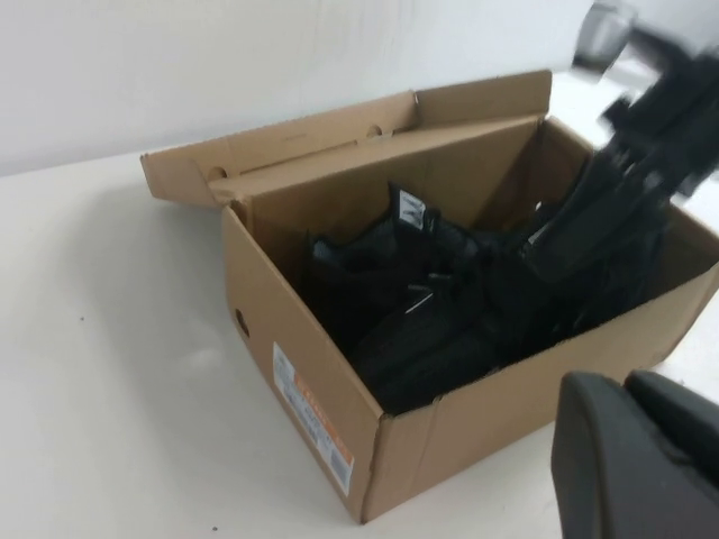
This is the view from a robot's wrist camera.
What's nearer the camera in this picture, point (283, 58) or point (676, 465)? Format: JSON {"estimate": "point (676, 465)"}
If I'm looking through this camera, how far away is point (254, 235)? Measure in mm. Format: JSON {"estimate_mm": 525}
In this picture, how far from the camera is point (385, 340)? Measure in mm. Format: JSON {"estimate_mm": 507}
